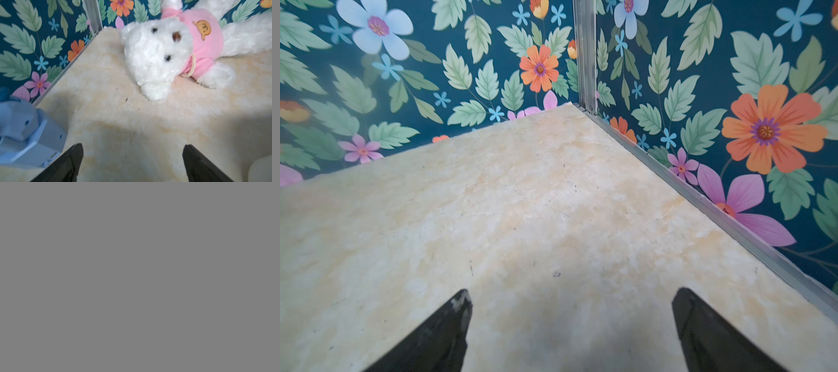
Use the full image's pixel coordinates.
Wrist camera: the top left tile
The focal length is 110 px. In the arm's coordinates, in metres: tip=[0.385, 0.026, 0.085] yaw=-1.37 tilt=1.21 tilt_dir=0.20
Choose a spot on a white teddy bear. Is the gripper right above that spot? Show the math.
White teddy bear: pixel (155, 58)
Spot straight below the gripper: (134, 165)
Error right in the image ~ 0.033 m
Error up in the image ~ 0.122 m
Image right, in the arm's axes = (cos(yaw), sin(yaw)) = (cos(-1.37), sin(-1.37)) = (0.199, -0.980)
Image up, in the arm's axes = (-sin(yaw), cos(yaw)) = (0.980, 0.199)
Move = error right * image right + error up * image up = 0.033 * (0.199, -0.980) + 0.122 * (0.980, 0.199) = (0.126, -0.008) m
Target = tip + move = (0.385, 0.026) + (0.126, -0.008) = (0.511, 0.018) m
Distance to move = sqrt(0.126**2 + (-0.008)**2) = 0.126 m
Lined up (within 0.02 m)? 0.126 >= 0.02, so no
